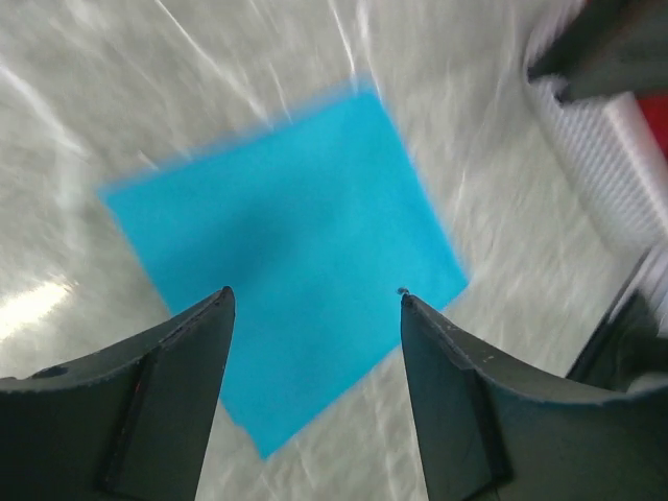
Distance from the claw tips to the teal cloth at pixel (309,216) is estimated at 17.5 cm.
